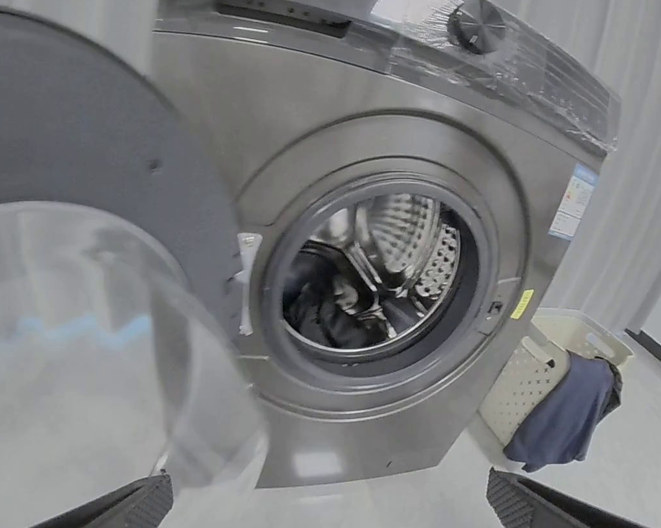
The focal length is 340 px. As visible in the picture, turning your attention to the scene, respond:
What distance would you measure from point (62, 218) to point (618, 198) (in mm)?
1783

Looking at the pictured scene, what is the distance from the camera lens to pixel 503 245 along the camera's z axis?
1.464 feet

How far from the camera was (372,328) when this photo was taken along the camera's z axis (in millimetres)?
679

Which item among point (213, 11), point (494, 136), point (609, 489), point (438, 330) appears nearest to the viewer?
point (213, 11)

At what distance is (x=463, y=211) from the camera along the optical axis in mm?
395

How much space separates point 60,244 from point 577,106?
53.2 cm

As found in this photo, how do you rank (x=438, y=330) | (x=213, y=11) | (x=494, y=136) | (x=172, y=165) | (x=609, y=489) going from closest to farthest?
(x=172, y=165) < (x=213, y=11) < (x=494, y=136) < (x=438, y=330) < (x=609, y=489)

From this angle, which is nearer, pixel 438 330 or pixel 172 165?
pixel 172 165

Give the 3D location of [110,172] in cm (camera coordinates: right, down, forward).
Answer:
(-11.2, -5.0, 15.2)

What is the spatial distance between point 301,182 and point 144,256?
0.196m

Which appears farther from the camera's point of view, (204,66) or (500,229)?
(500,229)

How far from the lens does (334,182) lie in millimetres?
353

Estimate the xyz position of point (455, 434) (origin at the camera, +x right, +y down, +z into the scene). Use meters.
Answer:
(0.270, 0.356, 0.630)

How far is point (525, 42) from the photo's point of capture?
1.035ft

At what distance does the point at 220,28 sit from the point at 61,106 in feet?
0.635

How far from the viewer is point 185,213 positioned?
8.61 inches

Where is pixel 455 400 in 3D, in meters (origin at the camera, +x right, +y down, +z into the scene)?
(0.234, 0.248, 0.567)

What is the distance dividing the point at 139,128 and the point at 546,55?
1.411 ft

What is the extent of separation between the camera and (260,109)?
295 millimetres

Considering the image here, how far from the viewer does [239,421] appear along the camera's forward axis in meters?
0.218

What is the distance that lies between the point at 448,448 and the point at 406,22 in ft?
2.496

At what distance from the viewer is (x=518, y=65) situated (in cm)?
32.0

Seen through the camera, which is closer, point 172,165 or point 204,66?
point 172,165
